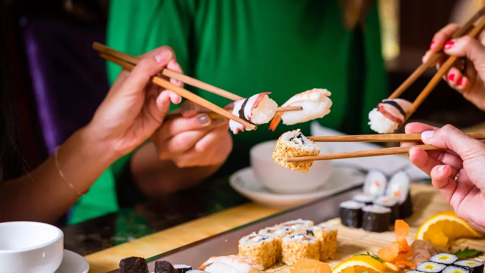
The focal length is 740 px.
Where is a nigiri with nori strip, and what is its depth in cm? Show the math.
Pixel: (253, 111)
Edges: (229, 123), (274, 100)
Apparent span = sqrt((274 - 229)**2 + (123 - 100)**2) = 51 px
Real span ~ 4.9 cm
Depth = focal length * real span / apparent span = 740 * 4.9 / 51 = 71.1 cm
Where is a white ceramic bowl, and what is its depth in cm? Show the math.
Pixel: (287, 175)
Edges: (251, 163), (327, 179)
Apparent span = sqrt((327 - 251)**2 + (179 - 163)**2) = 78 px
Real span ~ 9.6 cm
Depth = focal length * real span / apparent span = 740 * 9.6 / 78 = 91.1 cm
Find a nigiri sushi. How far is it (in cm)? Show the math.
Pixel: (308, 105)
Edges: (269, 124), (331, 94)
Apparent span = sqrt((331 - 269)**2 + (124 - 94)**2) = 69 px
Real span ~ 7.0 cm
Depth = focal length * real span / apparent span = 740 * 7.0 / 69 = 75.1 cm
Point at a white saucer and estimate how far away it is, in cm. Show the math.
Pixel: (289, 201)
Edges: (235, 190), (363, 182)
Apparent span = sqrt((363 - 235)**2 + (190 - 182)**2) = 128 px
Real span ~ 16.2 cm
Depth = focal length * real span / apparent span = 740 * 16.2 / 128 = 93.7 cm
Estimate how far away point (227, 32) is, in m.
1.16
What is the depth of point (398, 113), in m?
0.79
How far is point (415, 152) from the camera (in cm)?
70.8
